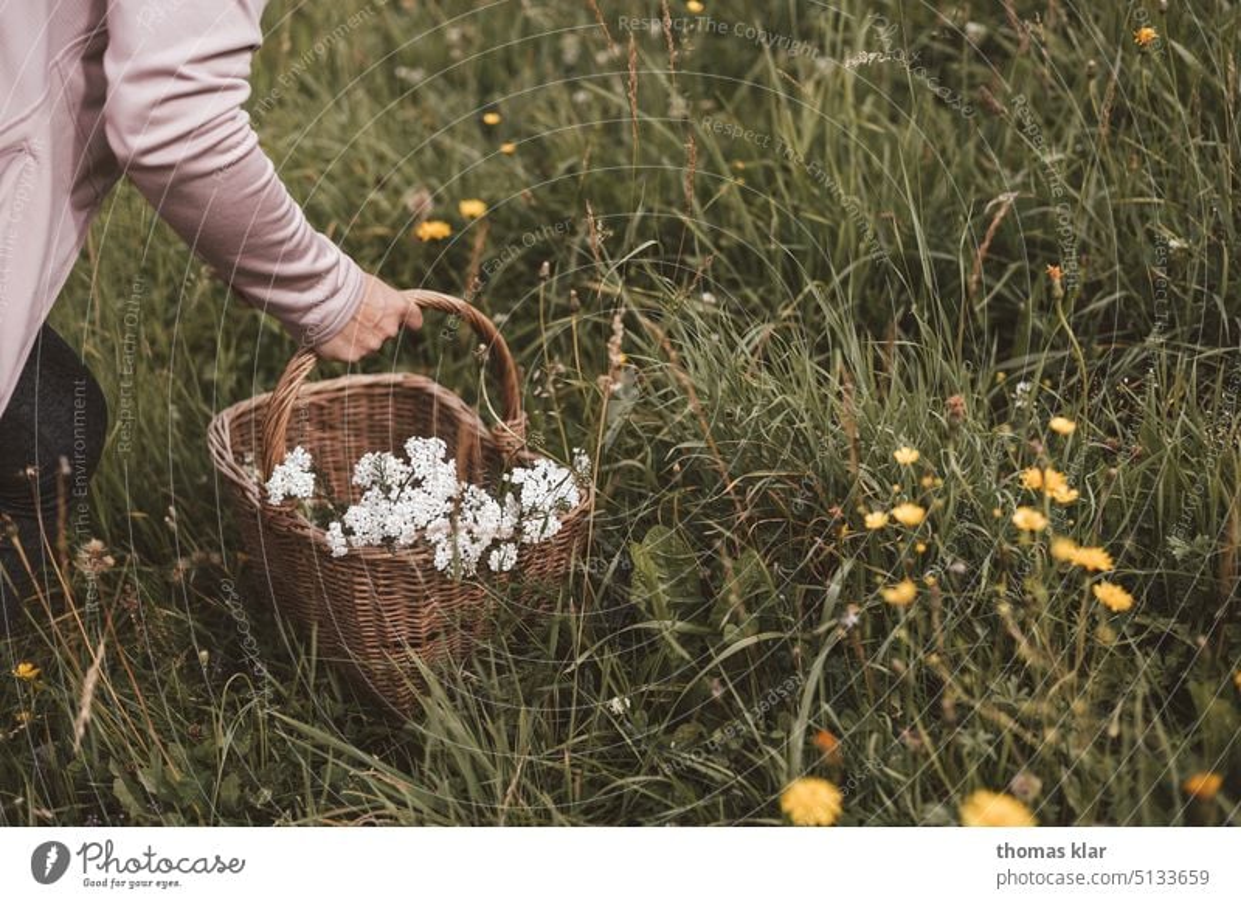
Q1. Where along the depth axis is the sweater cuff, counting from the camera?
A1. Roughly 1.69 m.

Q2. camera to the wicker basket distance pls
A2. Roughly 1.69 m.

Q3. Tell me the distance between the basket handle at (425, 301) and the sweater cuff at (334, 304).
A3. Roughly 0.13 m.

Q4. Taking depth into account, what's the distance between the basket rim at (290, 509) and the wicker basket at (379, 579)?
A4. Roughly 0.12 m.

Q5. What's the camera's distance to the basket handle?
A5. Roughly 1.80 m.

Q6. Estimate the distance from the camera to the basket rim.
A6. Roughly 1.73 m.

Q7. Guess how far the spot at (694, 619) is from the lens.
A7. Roughly 1.73 m.

